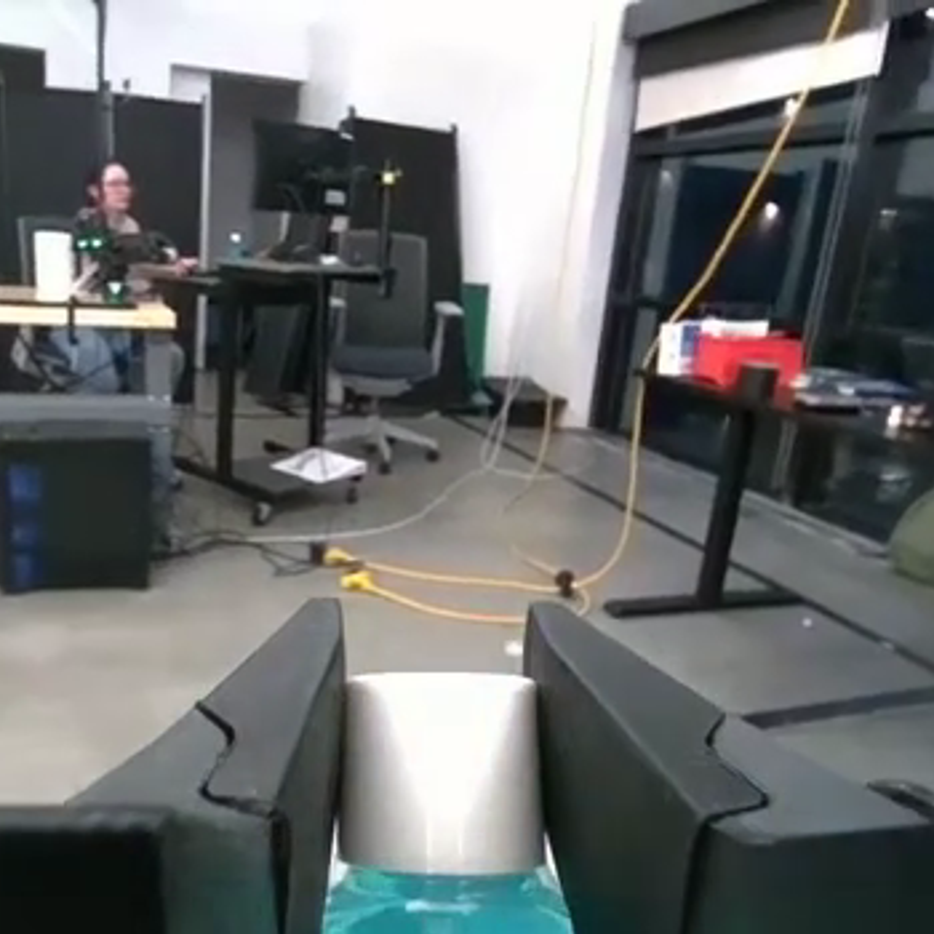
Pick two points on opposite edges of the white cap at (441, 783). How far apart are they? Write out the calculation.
True span: about 1.9 cm
Edges: (441, 673), (441, 873)
Apparent span = 873 - 673 = 200 px
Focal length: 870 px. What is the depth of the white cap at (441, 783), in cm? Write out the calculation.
Depth = focal length * true span / apparent span = 870 * 1.9 / 200 = 8.3 cm
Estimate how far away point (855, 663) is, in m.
2.521
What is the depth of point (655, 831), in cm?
6.6
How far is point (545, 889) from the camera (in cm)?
8.6
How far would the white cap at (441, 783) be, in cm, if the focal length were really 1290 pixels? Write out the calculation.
Depth = focal length * true span / apparent span = 1290 * 1.9 / 200 = 12.3 cm
